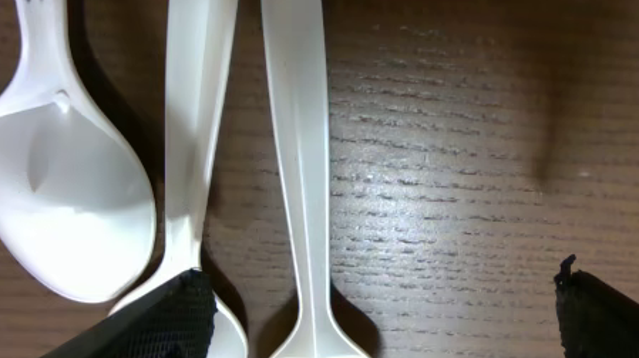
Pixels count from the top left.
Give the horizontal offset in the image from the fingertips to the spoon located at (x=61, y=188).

Taken left-right from the claw, the spoon located at (x=61, y=188) is located 6.6 cm left.

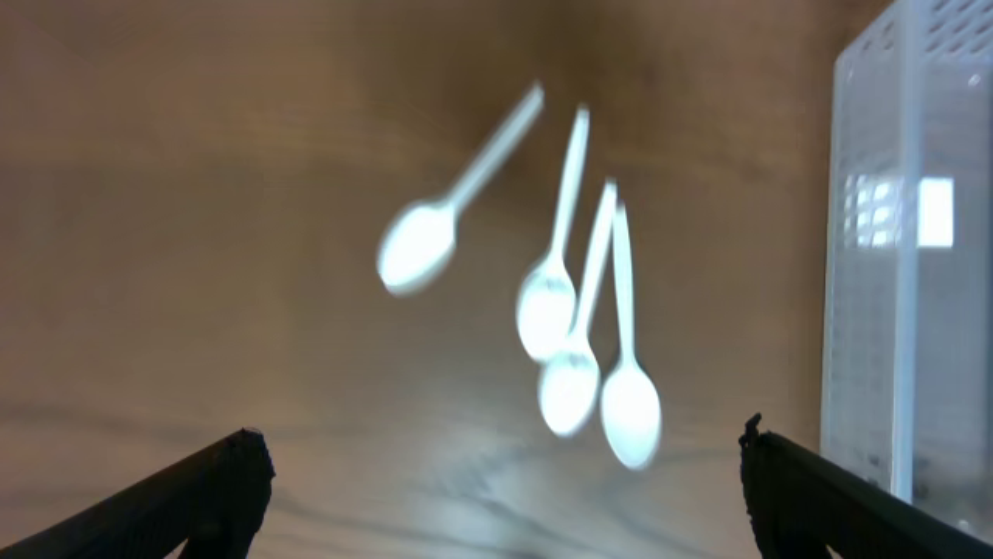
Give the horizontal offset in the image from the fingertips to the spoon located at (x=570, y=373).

Taken left-right from the claw, the spoon located at (x=570, y=373) is located 4.7 cm right.

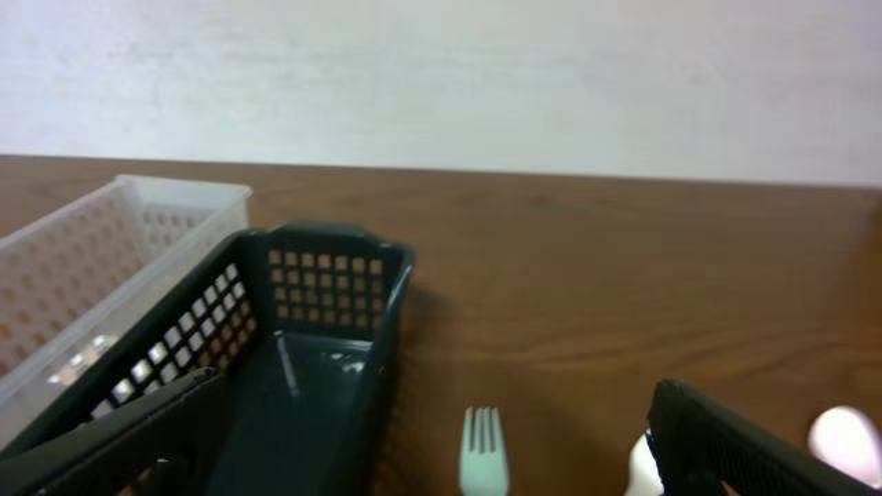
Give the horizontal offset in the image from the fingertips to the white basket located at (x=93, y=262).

Taken left-right from the claw, the white basket located at (x=93, y=262) is located 26.7 cm left.

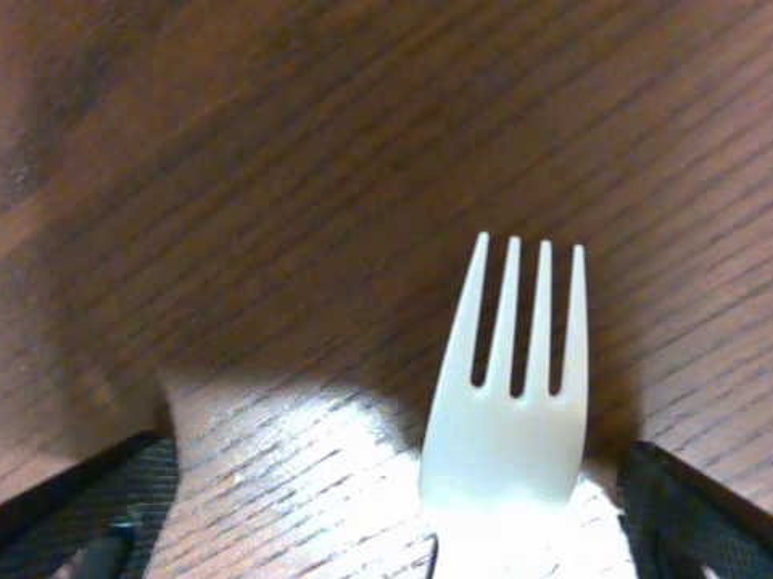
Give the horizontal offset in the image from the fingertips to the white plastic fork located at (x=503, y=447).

Taken left-right from the claw, the white plastic fork located at (x=503, y=447) is located 1.9 cm right.

